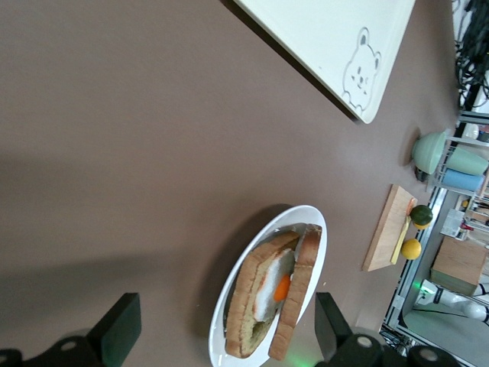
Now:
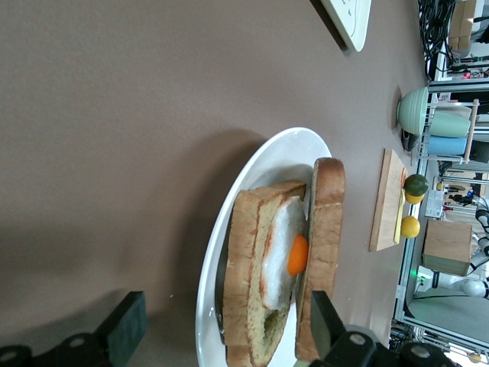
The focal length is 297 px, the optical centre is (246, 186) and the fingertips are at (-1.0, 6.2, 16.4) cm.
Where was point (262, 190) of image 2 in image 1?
[263, 249]
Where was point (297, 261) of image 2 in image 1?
[281, 292]
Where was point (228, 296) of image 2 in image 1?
[231, 311]
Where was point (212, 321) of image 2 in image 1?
[220, 323]
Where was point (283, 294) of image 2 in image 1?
[268, 312]
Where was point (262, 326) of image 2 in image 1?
[251, 330]
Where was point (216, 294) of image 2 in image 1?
[225, 307]
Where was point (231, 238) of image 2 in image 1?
[238, 279]
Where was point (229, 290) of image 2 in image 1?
[233, 308]
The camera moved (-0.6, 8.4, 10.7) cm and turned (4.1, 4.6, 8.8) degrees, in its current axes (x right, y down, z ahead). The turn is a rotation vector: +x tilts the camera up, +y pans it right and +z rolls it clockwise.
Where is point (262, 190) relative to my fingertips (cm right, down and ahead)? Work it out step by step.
Same point in image 1: (263, 249)
Lens distortion: small
With the camera's turn undone = (263, 249) rotated by (-4.1, -4.6, -8.8) degrees = (251, 270)
Shift in y = 270 - 190 = 80 px
Pixels from centre = 270 - 186 = 84 px
Depth = (focal length * move down - pixels from centre * move ahead) / shift = (297 * 8.4 - 84 * 10.7) / 80 = (2494.8 - 898.8) / 80 = 1596 / 80 = 19.9 cm
Right of the camera = (x - centre x) * depth / focal length = (262 - 246) * 19.9 / 297 = 1.1 cm
Down from the camera = (y - centre y) * depth / focal length = (190 - 186) * 19.9 / 297 = 0.3 cm
From the fingertips = (right, down, depth) - fingertips = (1.1, 0.3, 19.9) - (-1.0, 6.2, 16.4) = (2.1, -5.9, 3.5) cm
Between the fingers? no
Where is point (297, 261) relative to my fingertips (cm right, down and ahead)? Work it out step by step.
Same point in image 1: (281, 292)
Lens distortion: small
With the camera's turn undone = (281, 292) rotated by (-4.1, -4.6, -8.8) degrees = (275, 311)
Shift in y = 311 - 261 = 50 px
Pixels from centre = 311 - 186 = 125 px
Depth = (focal length * move down - pixels from centre * move ahead) / shift = (297 * 8.4 - 125 * 10.7) / 50 = (2494.8 - 1337.5) / 50 = 1157.3 / 50 = 23.1 cm
Right of the camera = (x - centre x) * depth / focal length = (297 - 246) * 23.1 / 297 = 4.0 cm
Down from the camera = (y - centre y) * depth / focal length = (261 - 186) * 23.1 / 297 = 5.8 cm
From the fingertips = (right, down, depth) - fingertips = (4.0, 5.8, 23.1) - (-1.0, 6.2, 16.4) = (5.0, -0.4, 6.7) cm
Between the fingers? no
